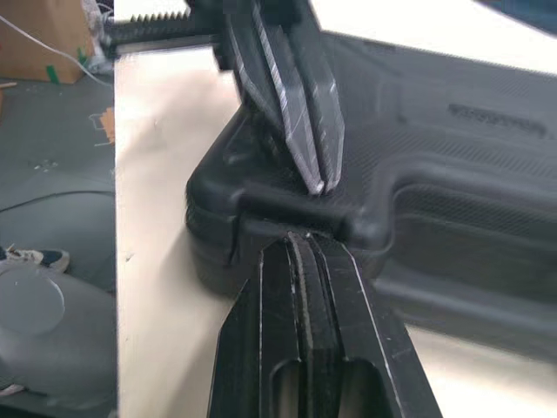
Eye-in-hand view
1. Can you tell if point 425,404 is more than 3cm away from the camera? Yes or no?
yes
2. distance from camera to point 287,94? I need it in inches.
4.2in, roughly.
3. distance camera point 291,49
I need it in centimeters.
11.4cm or so.
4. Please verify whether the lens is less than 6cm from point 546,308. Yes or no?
no
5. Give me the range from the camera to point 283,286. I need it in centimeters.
6.6cm.
